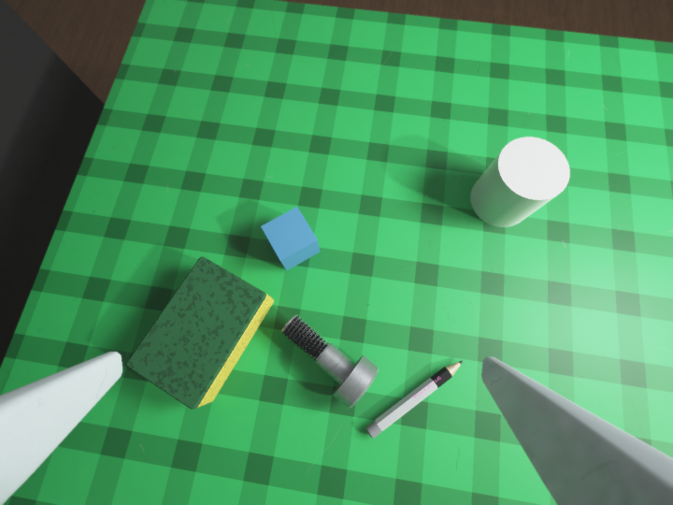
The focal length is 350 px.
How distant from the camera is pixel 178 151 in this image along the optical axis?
346 mm

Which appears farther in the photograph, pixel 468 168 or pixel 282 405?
pixel 468 168

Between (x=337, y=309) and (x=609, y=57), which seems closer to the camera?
(x=337, y=309)

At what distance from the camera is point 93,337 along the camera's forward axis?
0.977ft

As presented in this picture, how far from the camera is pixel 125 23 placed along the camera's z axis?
154.6 cm

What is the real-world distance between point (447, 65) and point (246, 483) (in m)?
0.434

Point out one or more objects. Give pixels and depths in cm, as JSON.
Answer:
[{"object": "block", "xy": [292, 238], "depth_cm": 28.3}, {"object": "sponge", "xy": [200, 334], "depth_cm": 26.0}, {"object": "pencil", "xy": [411, 399], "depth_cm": 27.2}, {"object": "cylinder", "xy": [520, 181], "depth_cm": 26.6}, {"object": "bolt", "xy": [333, 362], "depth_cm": 26.2}]

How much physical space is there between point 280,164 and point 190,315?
0.165 meters

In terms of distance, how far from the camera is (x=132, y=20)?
1.551 metres

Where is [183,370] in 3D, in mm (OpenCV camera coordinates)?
(-112, 86, 253)

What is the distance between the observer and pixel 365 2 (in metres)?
1.561

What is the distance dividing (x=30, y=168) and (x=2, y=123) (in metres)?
0.072

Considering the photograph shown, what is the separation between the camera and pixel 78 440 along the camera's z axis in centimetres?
27.6

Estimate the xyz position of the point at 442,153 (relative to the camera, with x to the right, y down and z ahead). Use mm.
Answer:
(105, -97, 342)

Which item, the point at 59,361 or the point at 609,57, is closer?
the point at 59,361

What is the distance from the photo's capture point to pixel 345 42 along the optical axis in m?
0.381

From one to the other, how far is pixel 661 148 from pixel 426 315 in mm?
290

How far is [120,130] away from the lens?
1.161 ft
